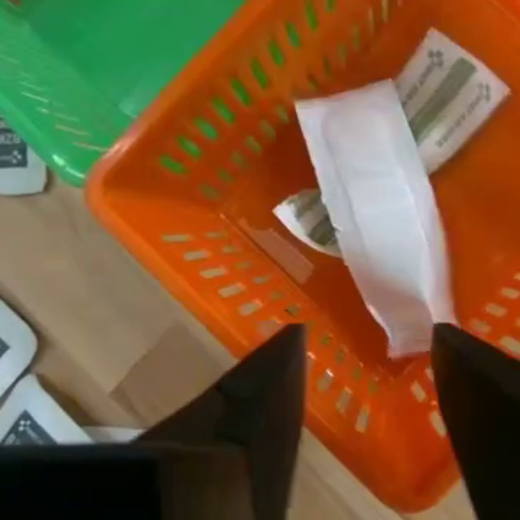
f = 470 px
To put the green-printed packet at (447, 94) at the image centre by sliding the object itself, should it move right or left?
Left
Would you be wrong to say the white strip packet at (374, 210) is in neither the centre nor the right of the picture?
Yes
For a loop over y counting up from 0 in top-left-origin pixel coordinates, which is reached first, the green-printed packet at (447, 94) or the white strip packet at (374, 210)?
The green-printed packet
